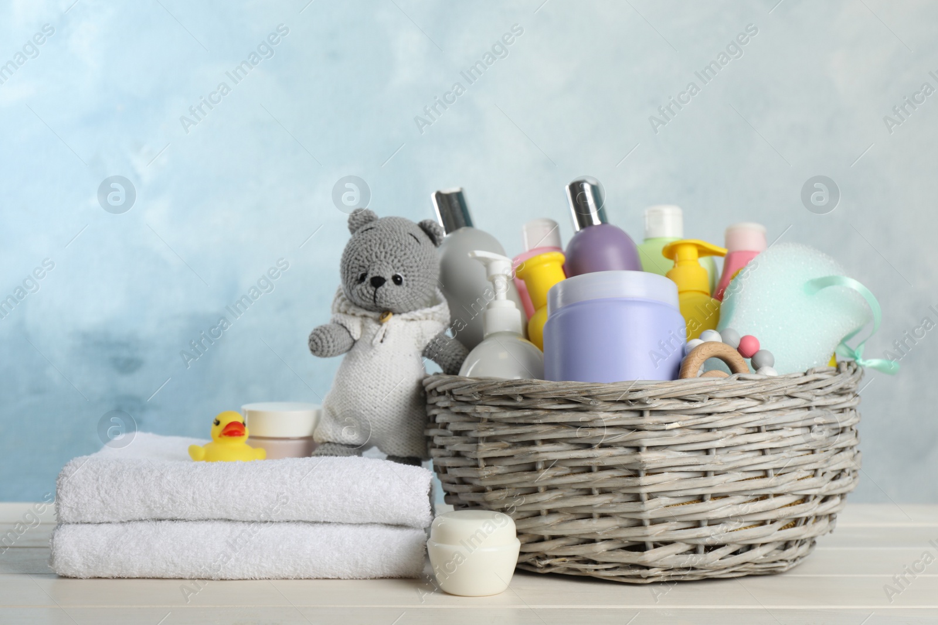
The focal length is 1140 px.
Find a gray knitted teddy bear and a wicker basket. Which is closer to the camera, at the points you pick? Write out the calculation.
Gray knitted teddy bear: pixel (384, 338), depth ≈ 79.7 cm
Wicker basket: pixel (653, 470), depth ≈ 66.1 cm
Compare the depths: 66.1 < 79.7
Closer to the camera: wicker basket
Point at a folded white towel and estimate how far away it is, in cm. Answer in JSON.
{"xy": [237, 549], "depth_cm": 69.6}
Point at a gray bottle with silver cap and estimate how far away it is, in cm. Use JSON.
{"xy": [464, 268], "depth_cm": 85.2}
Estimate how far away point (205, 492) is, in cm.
70.0
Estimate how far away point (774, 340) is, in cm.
75.6
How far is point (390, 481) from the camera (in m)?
0.70
